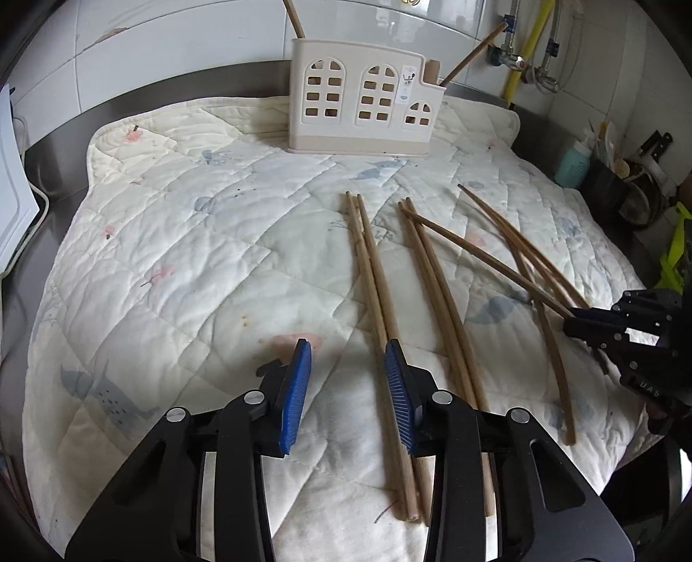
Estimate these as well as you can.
**distance from camera to the point at <571, 329> (cm)? Just the number.**
14.9

**Estimate the camera's range to the point at <423, 378>. I need it in cm. Just the number.**
8.9

**Depth estimate for the point at <516, 346>, please. I need it in cm. Just the number.**
14.7

**How far is the point at <571, 329> to the point at <156, 408> (cm)? Just the number.**
27.5

